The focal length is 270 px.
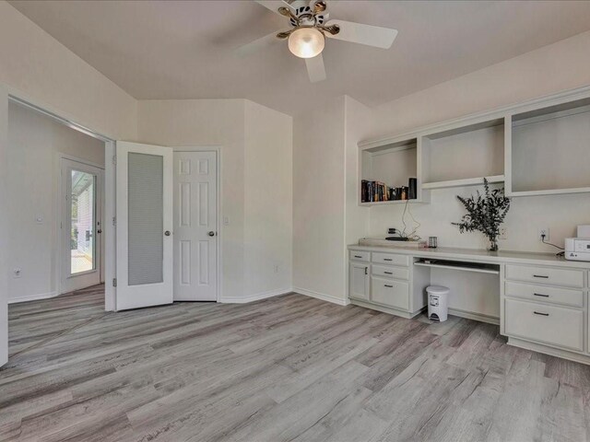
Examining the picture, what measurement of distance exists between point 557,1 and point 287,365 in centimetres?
338

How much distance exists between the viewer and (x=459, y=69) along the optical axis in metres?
2.94

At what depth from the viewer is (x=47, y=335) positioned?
263cm

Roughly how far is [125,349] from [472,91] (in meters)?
4.30

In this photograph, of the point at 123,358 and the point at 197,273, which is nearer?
the point at 123,358

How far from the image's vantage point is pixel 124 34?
7.91ft

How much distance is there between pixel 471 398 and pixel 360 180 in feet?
8.57

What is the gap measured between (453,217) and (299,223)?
2.04m

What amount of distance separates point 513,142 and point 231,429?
3.44 metres

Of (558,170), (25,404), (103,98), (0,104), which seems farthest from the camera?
(103,98)

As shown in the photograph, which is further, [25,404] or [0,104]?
[0,104]

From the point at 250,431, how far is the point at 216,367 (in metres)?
0.71

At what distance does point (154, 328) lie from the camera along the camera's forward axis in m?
2.83

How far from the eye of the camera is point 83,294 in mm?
4117

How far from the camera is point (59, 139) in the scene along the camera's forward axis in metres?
4.10

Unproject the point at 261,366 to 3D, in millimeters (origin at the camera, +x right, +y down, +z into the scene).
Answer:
(-257, 1109, 2094)

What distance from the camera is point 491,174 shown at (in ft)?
9.48

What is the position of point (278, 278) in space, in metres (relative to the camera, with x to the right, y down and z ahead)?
(-0.24, 0.87, 4.12)

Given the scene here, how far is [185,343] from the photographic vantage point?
2463mm

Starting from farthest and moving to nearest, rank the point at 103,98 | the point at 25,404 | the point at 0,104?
the point at 103,98 → the point at 0,104 → the point at 25,404

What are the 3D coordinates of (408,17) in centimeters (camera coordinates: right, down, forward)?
(90, -162, 218)

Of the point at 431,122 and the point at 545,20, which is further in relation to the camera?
the point at 431,122

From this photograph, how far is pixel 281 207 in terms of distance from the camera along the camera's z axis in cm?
419
